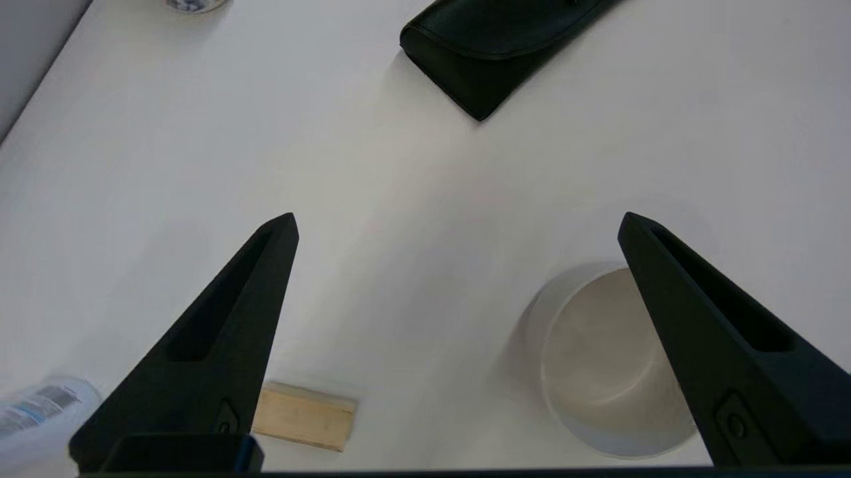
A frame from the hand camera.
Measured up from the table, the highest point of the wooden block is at 0.02 m.
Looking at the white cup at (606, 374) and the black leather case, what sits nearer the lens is the black leather case.
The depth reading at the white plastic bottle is 0.23 m.
